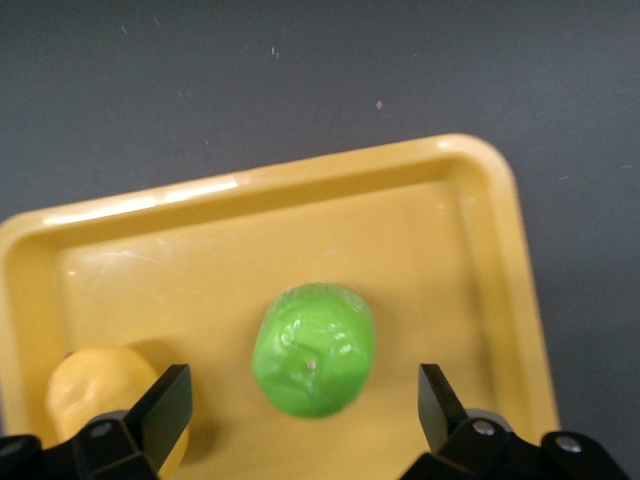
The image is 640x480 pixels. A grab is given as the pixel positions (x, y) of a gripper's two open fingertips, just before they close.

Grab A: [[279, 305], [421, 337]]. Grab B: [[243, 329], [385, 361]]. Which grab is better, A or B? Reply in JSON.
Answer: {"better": "B", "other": "slips"}

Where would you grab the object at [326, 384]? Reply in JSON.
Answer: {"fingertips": [[241, 334], [389, 356]]}

